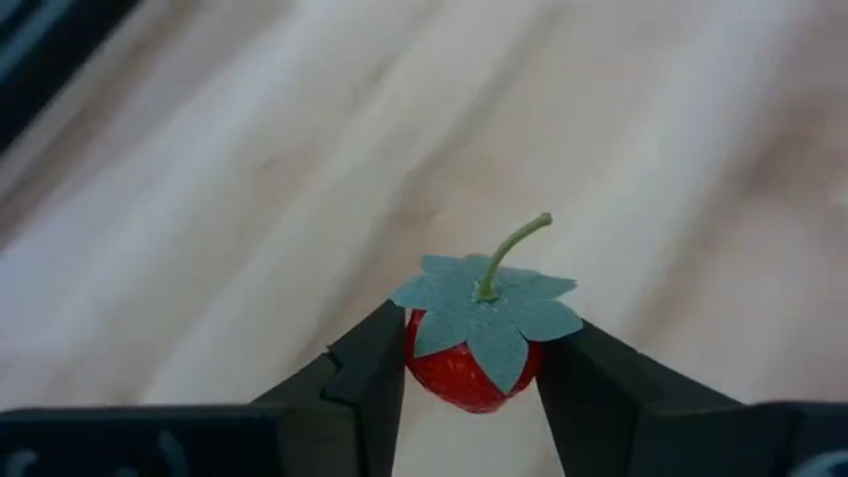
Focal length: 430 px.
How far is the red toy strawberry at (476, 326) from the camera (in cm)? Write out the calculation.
Physical size ≈ 3.4 cm
Edge pixels: (405, 352), (554, 299)
Size in the image = √((554 − 405)² + (352 − 299)²) = 158 px
Depth = focal length × physical size ÷ size in the image = 430 × 3.4 ÷ 158 = 9.3 cm
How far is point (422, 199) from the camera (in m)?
0.160
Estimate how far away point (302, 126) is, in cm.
16.0
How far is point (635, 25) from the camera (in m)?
0.168
